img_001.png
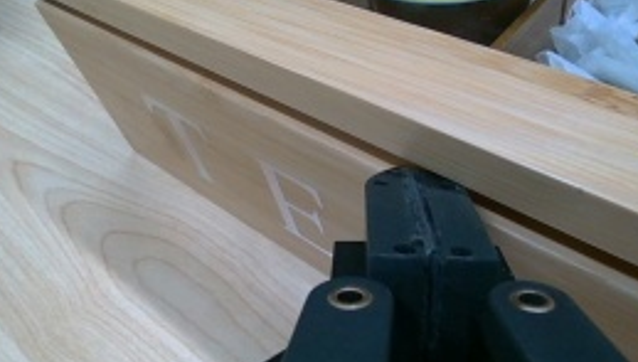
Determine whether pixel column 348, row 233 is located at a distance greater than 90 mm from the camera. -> yes
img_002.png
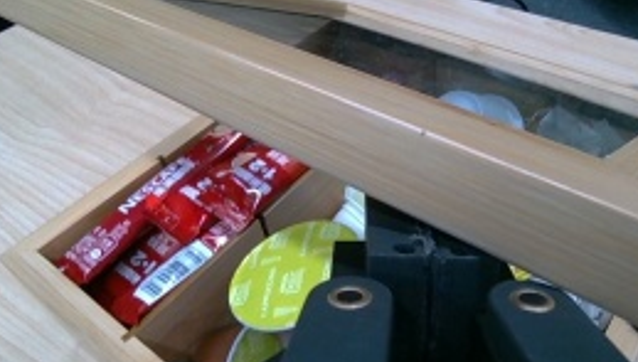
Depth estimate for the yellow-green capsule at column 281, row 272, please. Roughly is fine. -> 198 mm, roughly.
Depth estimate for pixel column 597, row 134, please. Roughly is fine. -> Depth: 241 mm.
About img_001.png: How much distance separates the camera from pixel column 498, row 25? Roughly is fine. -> The depth is 131 mm.
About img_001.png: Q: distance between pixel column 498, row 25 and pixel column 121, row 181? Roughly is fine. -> That's roughly 169 mm.
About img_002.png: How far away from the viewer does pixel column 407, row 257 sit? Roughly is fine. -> Looks like 78 mm.
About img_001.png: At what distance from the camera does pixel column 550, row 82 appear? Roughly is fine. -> Somewhere near 93 mm.
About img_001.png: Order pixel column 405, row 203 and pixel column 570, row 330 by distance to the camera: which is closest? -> pixel column 570, row 330
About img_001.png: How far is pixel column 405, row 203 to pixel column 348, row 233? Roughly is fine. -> approx 56 mm
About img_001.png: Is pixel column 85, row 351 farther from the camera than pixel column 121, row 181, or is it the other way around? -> Pixel column 121, row 181 is further away.
